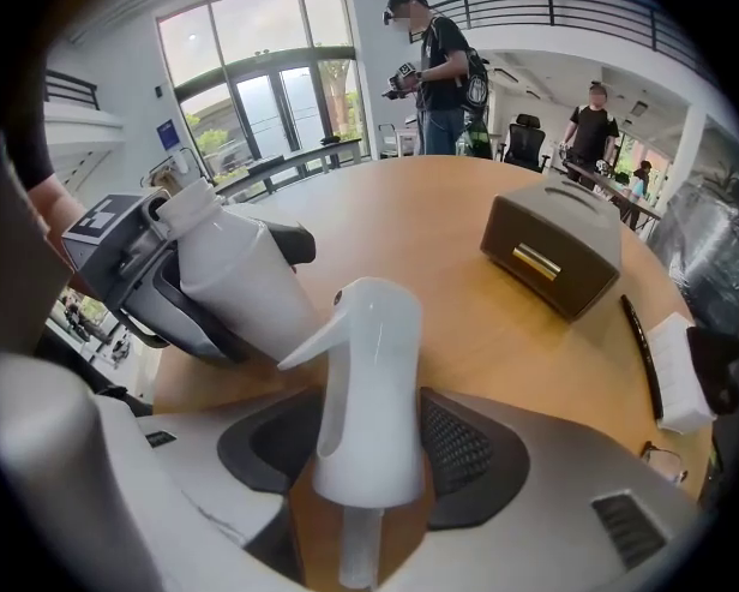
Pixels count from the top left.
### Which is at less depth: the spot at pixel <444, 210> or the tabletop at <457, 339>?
The tabletop at <457, 339>.

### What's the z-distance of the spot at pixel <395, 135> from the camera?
379.4cm.

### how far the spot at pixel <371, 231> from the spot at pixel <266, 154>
498.7cm.

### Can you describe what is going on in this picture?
A gripper holds a white spray nozzle over a round wooden table while another gripper holds a white bottle, with a dark box on the table and people in the bright room behind.

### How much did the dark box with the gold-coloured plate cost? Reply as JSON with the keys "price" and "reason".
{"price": null, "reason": "The photo doesn't show what the box cost."}

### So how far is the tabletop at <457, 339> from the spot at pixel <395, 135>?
562.7cm.

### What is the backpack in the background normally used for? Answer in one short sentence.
It is used for carrying things on your back.

